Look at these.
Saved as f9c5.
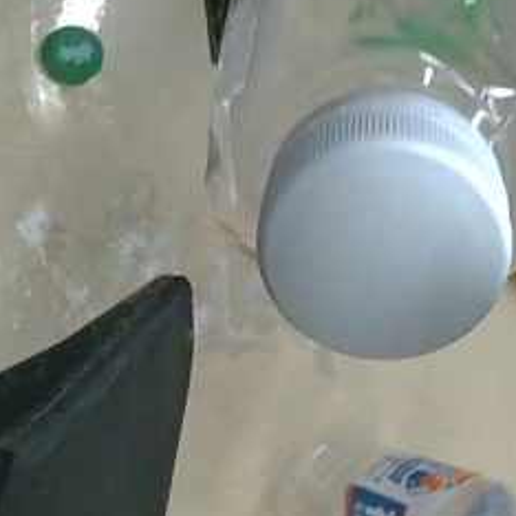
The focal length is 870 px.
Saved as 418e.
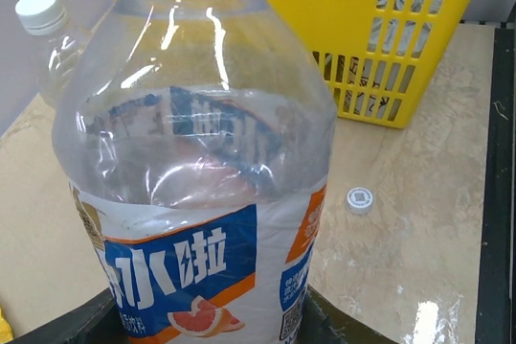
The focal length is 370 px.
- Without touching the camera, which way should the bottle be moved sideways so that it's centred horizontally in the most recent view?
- Right
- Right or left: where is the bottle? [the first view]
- Right
